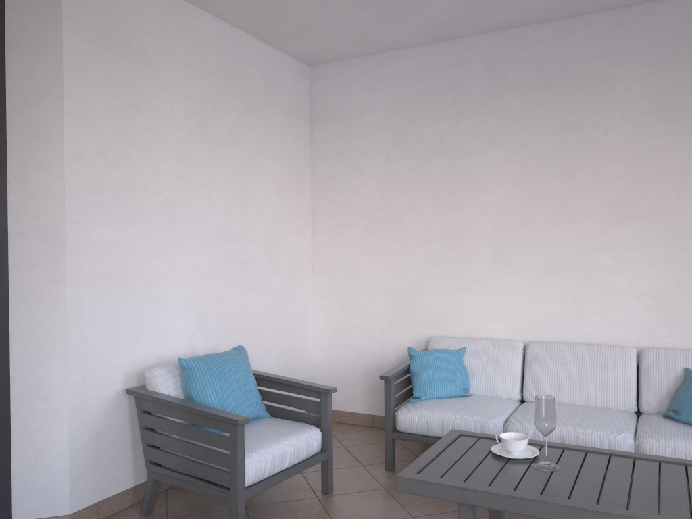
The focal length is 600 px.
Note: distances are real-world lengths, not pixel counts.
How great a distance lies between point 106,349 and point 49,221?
0.71 metres

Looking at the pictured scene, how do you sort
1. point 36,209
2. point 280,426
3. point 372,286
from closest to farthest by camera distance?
point 36,209
point 280,426
point 372,286

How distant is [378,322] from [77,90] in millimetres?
2662

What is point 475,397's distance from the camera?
3.89 meters

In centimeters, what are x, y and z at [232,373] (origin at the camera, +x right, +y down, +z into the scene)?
(-63, 63, 329)

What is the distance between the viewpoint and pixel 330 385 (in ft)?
15.9

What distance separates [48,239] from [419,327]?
262cm

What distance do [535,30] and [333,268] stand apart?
2.27 meters

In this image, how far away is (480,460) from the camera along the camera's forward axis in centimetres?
253

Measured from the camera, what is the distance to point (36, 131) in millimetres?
2862

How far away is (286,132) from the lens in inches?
181

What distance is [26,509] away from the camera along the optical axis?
9.35 feet

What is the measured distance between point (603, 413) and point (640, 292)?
856mm

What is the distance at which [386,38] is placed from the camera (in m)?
4.32

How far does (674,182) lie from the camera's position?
3697 mm

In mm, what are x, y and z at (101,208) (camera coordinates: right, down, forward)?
(-1258, -263, 3087)

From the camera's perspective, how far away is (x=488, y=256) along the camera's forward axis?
4241mm

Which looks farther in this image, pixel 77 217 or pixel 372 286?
pixel 372 286

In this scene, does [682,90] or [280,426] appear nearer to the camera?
[280,426]

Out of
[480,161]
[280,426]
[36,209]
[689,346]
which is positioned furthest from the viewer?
[480,161]

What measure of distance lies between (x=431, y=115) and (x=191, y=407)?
8.93 feet

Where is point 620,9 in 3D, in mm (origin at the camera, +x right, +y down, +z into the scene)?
(1751, -1600, 3829)

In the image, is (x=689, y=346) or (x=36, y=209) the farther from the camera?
(x=689, y=346)
